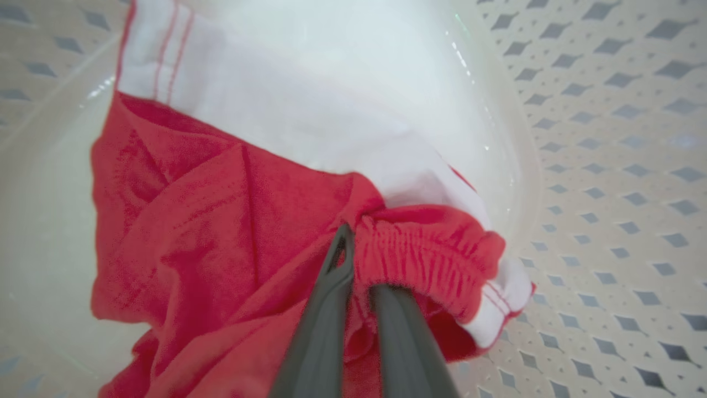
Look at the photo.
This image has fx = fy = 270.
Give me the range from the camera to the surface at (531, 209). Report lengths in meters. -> approx. 0.14 m
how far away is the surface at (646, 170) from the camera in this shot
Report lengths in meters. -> approx. 0.09 m
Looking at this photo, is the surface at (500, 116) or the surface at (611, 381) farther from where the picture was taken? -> the surface at (500, 116)
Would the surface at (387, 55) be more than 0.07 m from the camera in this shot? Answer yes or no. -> yes
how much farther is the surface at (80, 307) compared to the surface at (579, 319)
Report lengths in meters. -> approx. 0.02 m
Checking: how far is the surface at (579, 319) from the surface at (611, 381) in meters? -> approx. 0.02 m
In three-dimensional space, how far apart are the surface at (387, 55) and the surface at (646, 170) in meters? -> approx. 0.11 m
